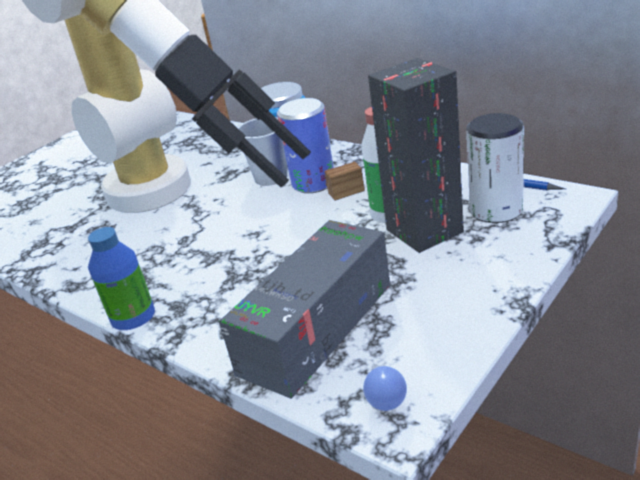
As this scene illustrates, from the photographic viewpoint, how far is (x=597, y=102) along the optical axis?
111.6 centimetres

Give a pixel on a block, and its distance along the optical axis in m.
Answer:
[344,181], 0.956 m

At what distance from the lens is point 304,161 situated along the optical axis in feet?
3.161

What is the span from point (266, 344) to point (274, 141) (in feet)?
1.419

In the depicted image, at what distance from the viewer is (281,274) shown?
0.707 meters

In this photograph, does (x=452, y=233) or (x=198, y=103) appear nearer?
(x=198, y=103)

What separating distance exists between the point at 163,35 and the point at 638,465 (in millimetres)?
1368

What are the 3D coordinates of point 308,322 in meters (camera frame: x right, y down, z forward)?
(-0.011, 0.078, 0.656)

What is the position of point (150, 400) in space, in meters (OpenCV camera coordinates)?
(-0.472, 0.447, 1.923)

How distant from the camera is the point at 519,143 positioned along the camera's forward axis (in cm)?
80.5

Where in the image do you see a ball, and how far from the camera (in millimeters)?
(385, 388), 607 millimeters

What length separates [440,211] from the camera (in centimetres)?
81.6

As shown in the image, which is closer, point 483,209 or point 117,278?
point 117,278

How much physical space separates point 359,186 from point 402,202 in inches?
6.38

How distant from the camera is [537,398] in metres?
1.553

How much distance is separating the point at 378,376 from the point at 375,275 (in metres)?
0.160

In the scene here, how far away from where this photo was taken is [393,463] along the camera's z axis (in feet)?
1.903

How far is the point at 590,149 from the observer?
1.165m

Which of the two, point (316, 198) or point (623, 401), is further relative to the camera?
point (623, 401)
